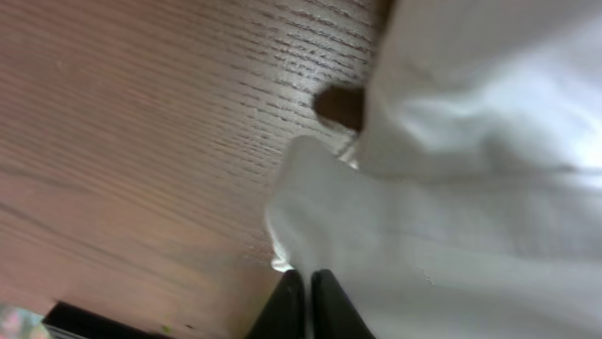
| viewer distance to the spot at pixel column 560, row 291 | 14.7 centimetres. |
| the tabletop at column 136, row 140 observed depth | 15.7 centimetres. |
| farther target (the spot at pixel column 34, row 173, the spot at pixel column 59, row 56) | The spot at pixel column 34, row 173. |
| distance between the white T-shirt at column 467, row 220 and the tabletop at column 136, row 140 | 15.5 centimetres. |
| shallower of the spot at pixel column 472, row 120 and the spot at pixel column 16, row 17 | The spot at pixel column 472, row 120. |
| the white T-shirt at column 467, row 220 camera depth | 13.5 centimetres. |
